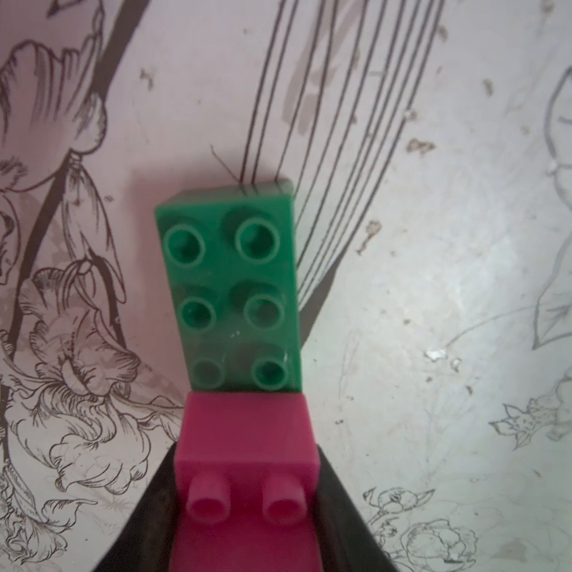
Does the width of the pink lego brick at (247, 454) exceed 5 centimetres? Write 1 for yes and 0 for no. 0
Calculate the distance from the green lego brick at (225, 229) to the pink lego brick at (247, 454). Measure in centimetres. 4.7 centimetres.
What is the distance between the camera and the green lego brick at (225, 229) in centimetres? 7.1 centimetres.
